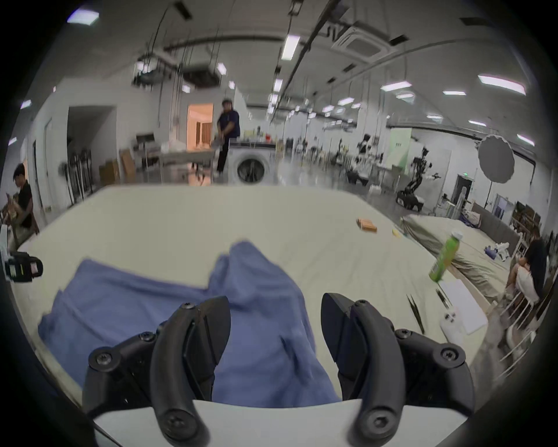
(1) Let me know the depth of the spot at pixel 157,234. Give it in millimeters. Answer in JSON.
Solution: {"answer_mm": 449}
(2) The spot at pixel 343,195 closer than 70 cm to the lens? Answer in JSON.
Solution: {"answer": false}
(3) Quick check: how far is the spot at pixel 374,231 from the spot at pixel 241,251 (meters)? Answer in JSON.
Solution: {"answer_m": 0.541}
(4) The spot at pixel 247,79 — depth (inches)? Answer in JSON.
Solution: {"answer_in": 223.2}
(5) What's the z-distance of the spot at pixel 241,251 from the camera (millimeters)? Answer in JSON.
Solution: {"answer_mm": 418}
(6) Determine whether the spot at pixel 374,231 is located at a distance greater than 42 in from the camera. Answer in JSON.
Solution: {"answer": false}
